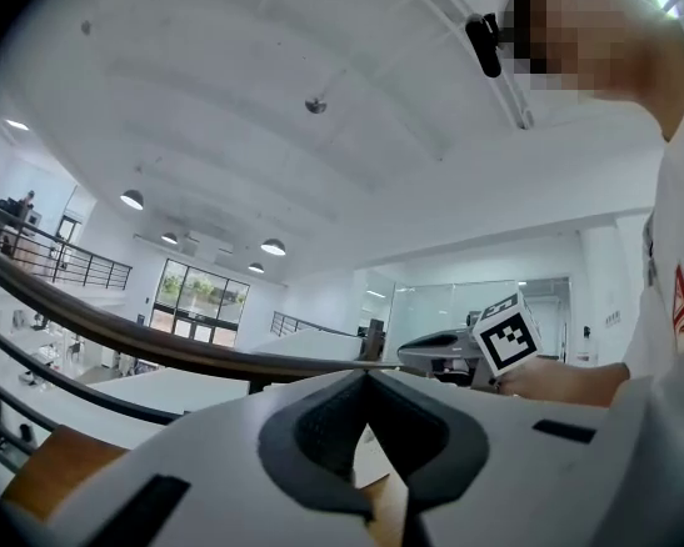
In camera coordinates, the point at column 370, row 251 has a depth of 3.033 m.
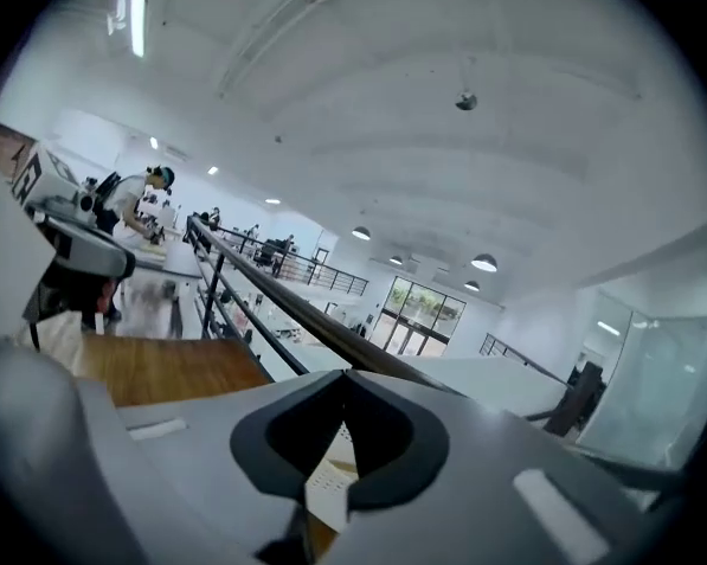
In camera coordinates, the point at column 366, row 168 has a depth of 3.855 m.
